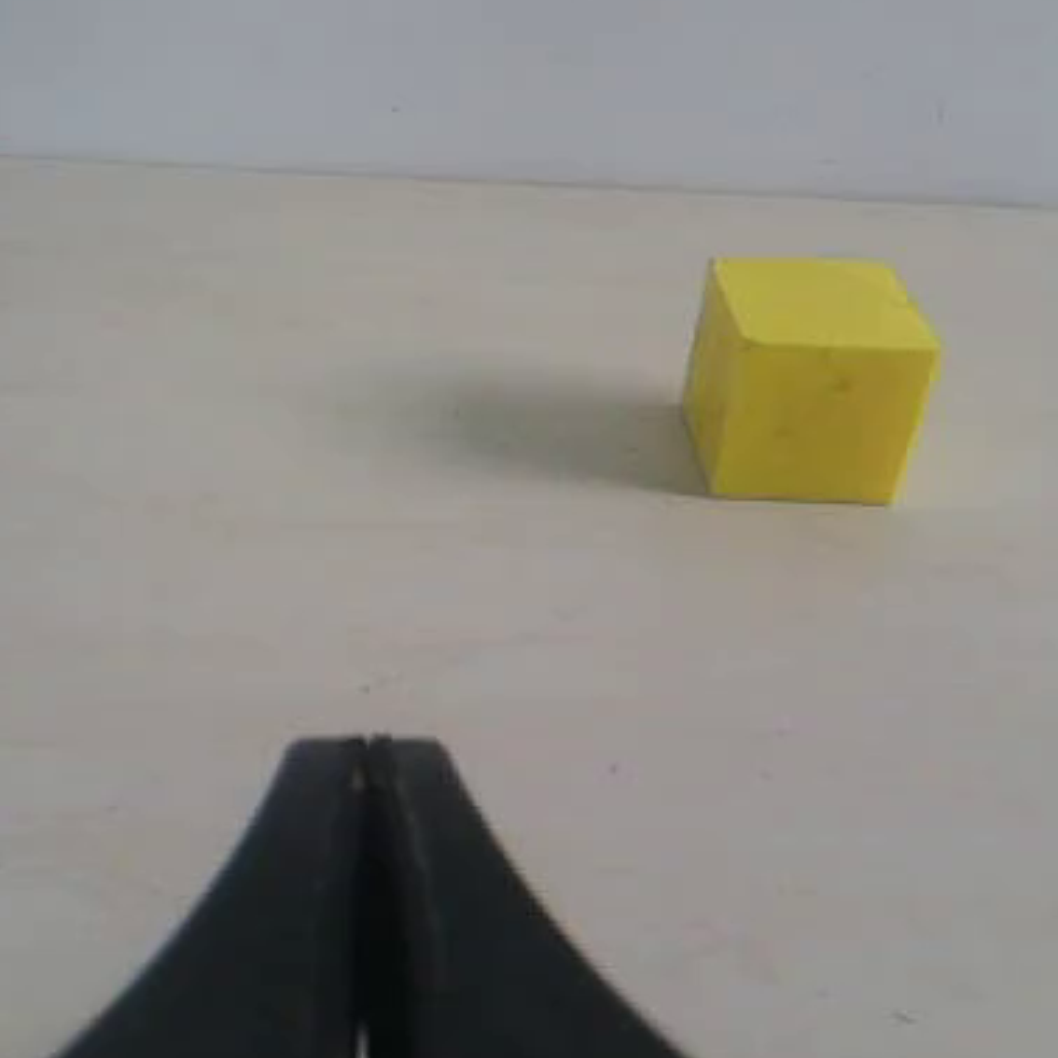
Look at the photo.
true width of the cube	8 centimeters.
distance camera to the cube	43 centimeters.
